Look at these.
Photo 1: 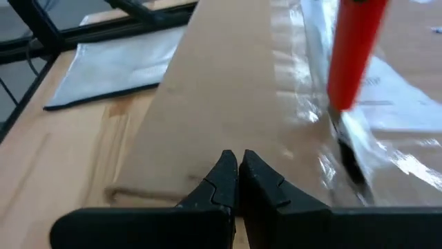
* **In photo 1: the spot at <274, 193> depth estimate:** 0.06 meters
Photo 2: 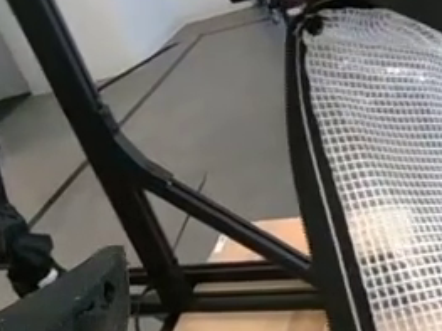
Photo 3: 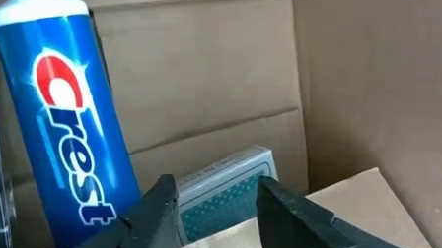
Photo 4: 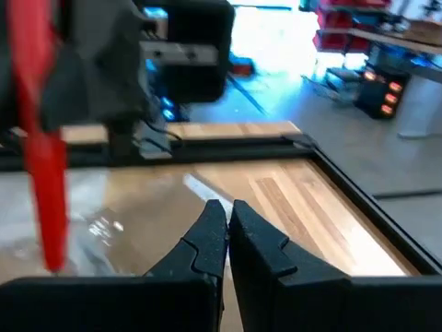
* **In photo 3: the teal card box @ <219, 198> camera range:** 0.17 meters
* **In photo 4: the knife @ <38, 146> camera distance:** 0.11 meters
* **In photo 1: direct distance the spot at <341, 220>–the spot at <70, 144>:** 0.35 meters
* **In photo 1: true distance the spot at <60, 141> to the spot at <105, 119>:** 0.07 meters
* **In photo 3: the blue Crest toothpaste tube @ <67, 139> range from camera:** 0.11 meters
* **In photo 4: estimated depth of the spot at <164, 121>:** 0.61 meters
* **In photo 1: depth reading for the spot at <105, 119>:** 0.32 meters
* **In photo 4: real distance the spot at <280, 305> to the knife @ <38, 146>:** 0.11 meters
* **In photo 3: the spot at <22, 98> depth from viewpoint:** 0.11 meters
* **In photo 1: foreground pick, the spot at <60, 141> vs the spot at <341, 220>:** the spot at <341, 220>
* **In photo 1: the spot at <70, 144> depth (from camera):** 0.30 meters
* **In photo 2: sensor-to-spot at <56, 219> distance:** 3.03 meters
